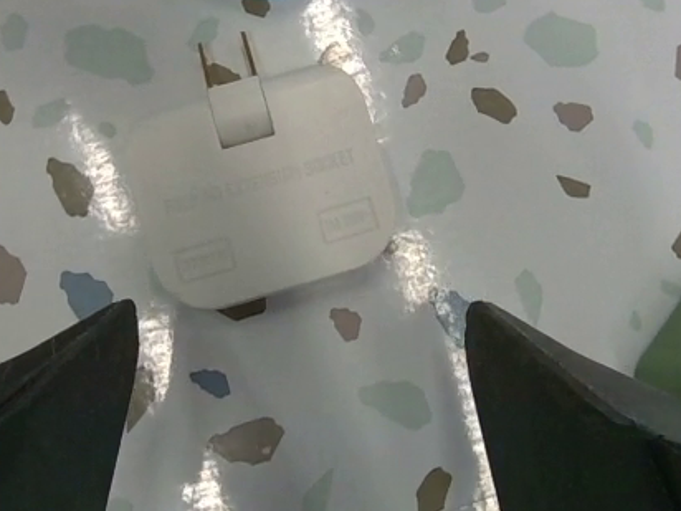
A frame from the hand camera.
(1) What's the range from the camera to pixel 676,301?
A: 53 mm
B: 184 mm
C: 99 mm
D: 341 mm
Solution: B
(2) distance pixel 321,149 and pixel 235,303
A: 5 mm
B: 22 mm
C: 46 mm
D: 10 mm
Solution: C
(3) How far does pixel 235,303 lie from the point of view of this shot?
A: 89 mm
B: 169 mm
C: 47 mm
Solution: B
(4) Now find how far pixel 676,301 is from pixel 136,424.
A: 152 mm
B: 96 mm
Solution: A
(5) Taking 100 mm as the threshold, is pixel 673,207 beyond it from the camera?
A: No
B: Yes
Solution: B
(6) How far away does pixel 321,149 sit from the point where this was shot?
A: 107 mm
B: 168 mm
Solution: B
